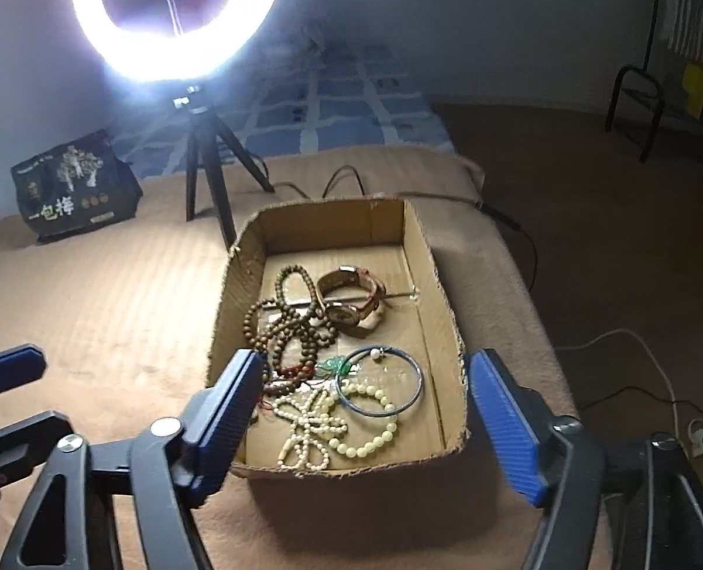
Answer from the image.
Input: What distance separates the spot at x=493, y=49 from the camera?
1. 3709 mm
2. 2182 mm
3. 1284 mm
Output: 3. 1284 mm
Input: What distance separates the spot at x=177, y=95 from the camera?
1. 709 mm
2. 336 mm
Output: 2. 336 mm
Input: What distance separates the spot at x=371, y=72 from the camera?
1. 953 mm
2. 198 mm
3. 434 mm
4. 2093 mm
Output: 1. 953 mm
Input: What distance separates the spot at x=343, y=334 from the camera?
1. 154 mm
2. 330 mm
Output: 2. 330 mm
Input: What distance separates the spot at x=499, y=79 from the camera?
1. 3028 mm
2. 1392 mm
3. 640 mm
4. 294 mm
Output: 2. 1392 mm
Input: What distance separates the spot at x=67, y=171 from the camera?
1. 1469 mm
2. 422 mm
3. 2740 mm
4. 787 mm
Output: 2. 422 mm
